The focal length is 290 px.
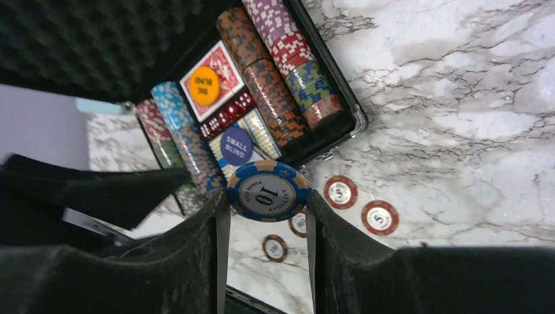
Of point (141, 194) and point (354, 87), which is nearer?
point (141, 194)

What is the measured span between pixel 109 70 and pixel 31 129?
0.29 metres

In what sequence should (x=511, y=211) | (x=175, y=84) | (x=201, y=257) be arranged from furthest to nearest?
(x=175, y=84) → (x=511, y=211) → (x=201, y=257)

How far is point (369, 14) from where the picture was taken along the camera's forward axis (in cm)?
29.3

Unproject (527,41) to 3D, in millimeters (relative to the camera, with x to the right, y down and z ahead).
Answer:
(206, -95, 235)

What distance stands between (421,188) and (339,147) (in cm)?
9.5

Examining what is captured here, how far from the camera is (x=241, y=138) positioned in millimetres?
349

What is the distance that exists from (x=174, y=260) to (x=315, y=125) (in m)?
0.24

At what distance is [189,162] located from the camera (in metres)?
0.39

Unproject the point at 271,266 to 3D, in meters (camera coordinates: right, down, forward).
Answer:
(-0.008, 0.154, 0.408)

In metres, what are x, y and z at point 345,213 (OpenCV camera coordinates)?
(0.080, 0.066, 0.338)

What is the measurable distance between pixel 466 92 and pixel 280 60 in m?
0.18

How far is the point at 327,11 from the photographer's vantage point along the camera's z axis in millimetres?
313

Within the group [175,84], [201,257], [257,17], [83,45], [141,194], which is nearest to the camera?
[201,257]

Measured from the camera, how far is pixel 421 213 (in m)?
0.30

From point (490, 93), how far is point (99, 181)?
32.9 cm

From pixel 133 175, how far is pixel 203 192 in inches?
6.82

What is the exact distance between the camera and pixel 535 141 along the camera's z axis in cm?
24.2

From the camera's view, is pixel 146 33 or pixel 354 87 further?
pixel 146 33

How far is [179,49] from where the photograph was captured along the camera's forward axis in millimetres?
373

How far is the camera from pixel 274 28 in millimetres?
296

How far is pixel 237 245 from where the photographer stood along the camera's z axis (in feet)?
1.43

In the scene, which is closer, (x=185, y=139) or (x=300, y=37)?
(x=300, y=37)
